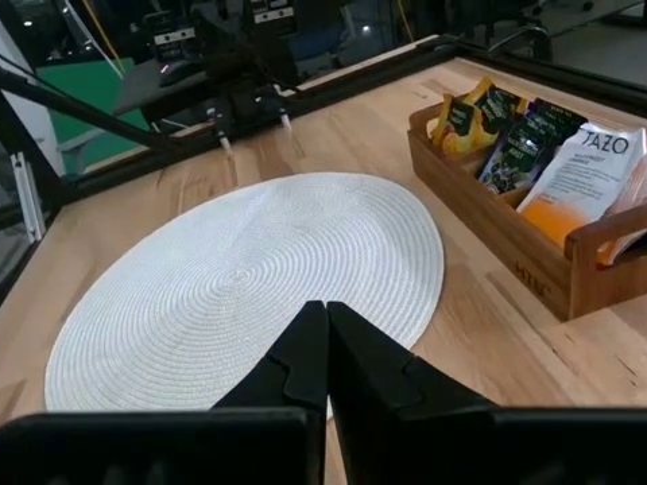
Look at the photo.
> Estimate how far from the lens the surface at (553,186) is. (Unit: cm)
About 31.1 cm.
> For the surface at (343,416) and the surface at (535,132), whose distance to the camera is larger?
The surface at (535,132) lies farther out.
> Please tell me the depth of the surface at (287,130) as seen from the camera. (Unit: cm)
Depth: 70.4 cm.
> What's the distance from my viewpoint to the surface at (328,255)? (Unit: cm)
Depth: 39.6 cm.
